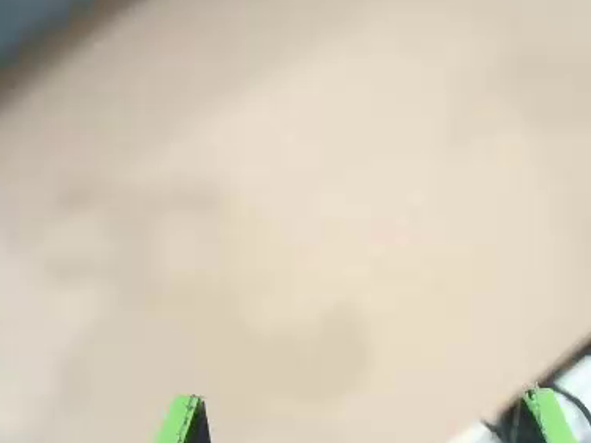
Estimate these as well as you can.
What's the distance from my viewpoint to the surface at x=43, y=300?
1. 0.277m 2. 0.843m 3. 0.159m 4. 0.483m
1. 0.277m
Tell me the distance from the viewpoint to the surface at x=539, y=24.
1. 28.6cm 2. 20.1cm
1. 28.6cm
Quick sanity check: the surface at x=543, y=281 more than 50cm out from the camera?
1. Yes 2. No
2. No
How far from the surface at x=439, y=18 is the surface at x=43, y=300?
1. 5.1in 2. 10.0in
2. 10.0in
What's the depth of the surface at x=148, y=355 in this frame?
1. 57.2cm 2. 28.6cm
2. 28.6cm
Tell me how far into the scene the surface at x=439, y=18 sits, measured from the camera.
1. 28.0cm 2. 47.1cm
1. 28.0cm
